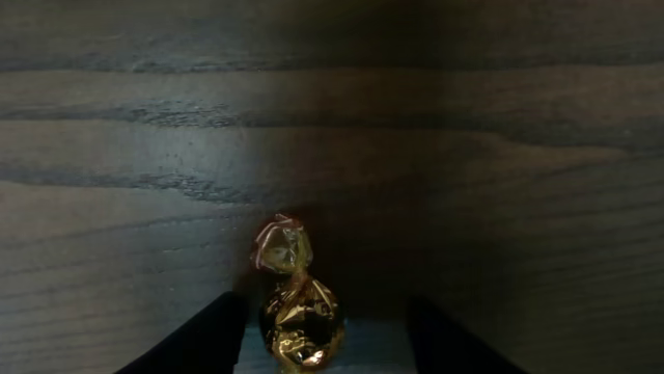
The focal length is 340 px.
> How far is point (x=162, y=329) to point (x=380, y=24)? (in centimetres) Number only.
10.6
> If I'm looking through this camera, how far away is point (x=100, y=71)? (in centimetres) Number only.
8.5
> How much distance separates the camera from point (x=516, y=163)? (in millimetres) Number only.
94
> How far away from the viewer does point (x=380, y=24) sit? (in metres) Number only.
0.085
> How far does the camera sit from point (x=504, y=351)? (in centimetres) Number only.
10.6
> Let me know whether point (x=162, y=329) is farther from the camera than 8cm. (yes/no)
yes
